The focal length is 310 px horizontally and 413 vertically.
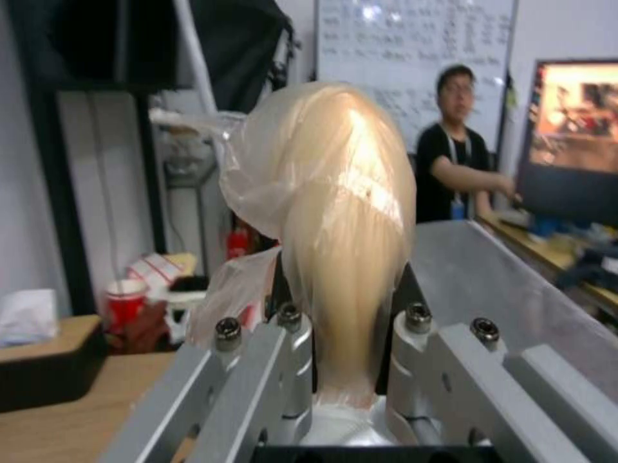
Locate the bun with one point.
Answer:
(341, 205)

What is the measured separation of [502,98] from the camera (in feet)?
7.704

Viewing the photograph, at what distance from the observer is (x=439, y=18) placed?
2.191m

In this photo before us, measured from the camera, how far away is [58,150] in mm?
665

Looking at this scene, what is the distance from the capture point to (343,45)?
84.92 inches

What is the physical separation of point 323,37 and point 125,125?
1443 millimetres

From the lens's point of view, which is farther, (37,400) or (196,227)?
(196,227)

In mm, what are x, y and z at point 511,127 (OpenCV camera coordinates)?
(1542, -607, 2387)

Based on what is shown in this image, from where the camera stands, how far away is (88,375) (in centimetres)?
57.2

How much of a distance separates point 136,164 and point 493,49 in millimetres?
2416

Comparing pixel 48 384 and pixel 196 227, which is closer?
pixel 48 384

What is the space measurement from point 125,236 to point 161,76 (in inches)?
18.54

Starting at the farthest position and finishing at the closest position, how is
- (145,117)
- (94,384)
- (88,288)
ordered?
1. (145,117)
2. (88,288)
3. (94,384)

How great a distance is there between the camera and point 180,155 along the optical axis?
5.340 ft

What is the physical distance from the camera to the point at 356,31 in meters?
2.147

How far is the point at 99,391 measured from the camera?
57.4cm

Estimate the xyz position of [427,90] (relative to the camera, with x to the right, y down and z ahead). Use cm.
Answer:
(85.0, -77.6, 227.3)

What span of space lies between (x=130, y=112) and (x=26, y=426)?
0.909 metres
